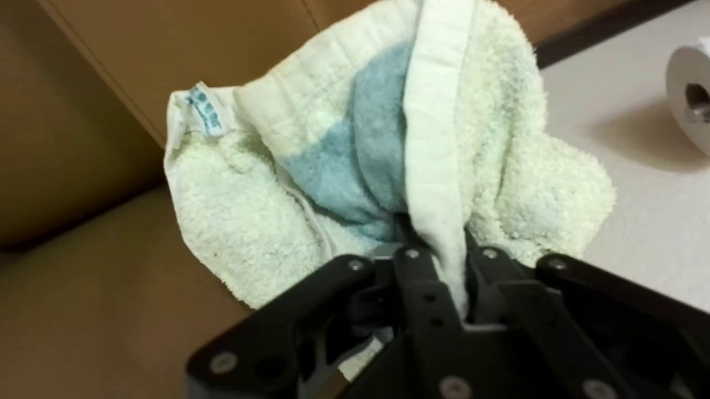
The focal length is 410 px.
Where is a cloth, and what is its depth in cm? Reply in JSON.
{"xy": [388, 125], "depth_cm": 14.5}
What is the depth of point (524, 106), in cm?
14.3
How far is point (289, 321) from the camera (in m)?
0.095
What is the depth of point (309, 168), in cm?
16.2
